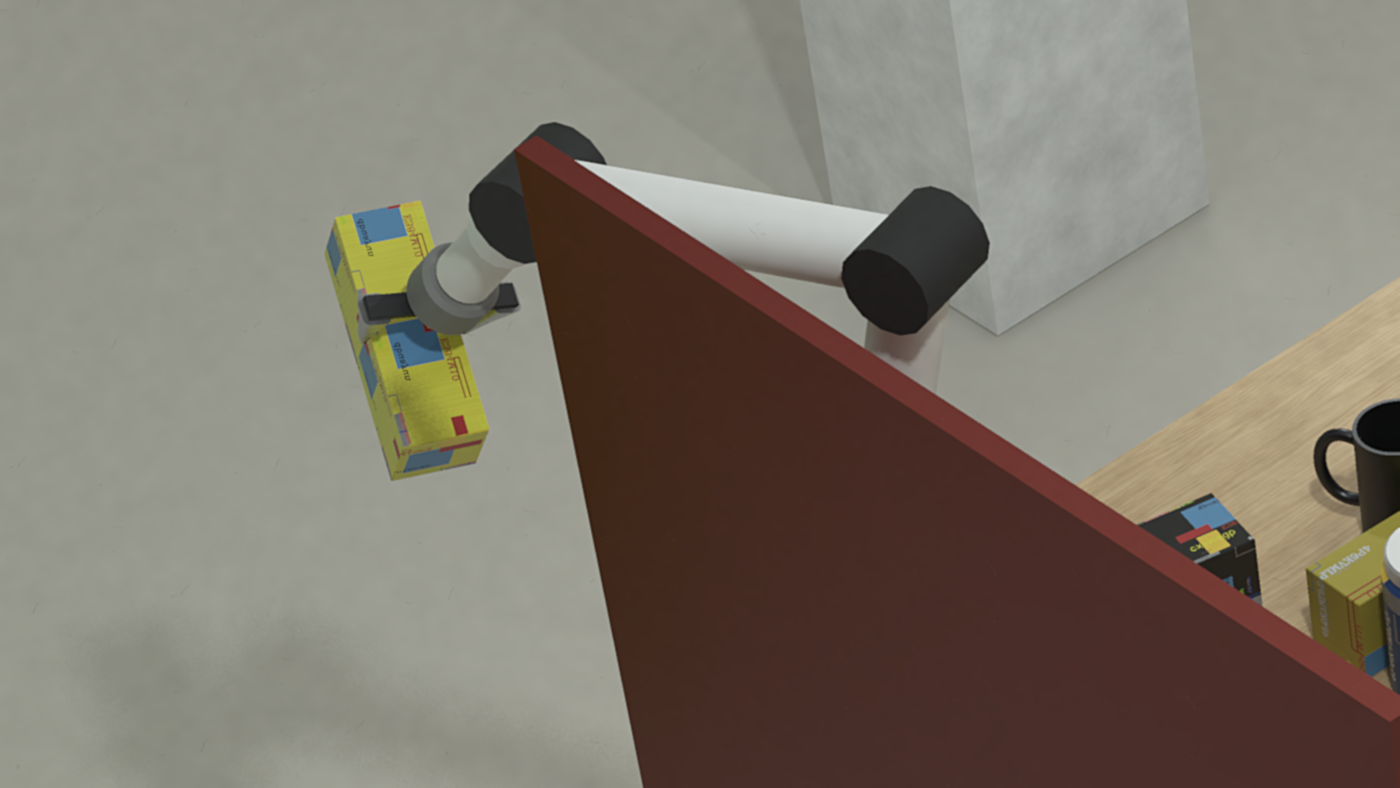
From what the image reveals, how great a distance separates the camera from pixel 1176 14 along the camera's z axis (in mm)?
6149

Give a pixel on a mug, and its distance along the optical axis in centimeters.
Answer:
(1370, 462), 449.1 centimeters

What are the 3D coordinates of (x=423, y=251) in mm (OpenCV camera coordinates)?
(-213, -110, 4685)

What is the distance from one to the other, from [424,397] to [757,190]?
1841mm

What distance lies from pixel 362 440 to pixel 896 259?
2.043 metres

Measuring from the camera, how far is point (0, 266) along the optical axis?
6536 mm

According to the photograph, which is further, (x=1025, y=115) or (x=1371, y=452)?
(x=1025, y=115)

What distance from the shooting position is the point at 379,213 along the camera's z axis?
4691mm

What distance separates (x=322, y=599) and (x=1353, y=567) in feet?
5.909

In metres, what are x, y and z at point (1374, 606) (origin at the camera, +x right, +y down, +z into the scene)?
(0.488, 0.154, 4.408)

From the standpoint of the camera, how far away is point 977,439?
12.587 ft

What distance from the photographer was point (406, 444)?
15.159 ft

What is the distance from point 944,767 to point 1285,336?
210.2 cm

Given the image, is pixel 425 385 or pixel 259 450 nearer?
pixel 425 385

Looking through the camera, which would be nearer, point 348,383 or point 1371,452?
point 1371,452

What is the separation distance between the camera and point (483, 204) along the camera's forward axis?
4.471 meters

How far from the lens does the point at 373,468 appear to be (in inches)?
242.89

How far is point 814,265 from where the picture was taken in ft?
14.117
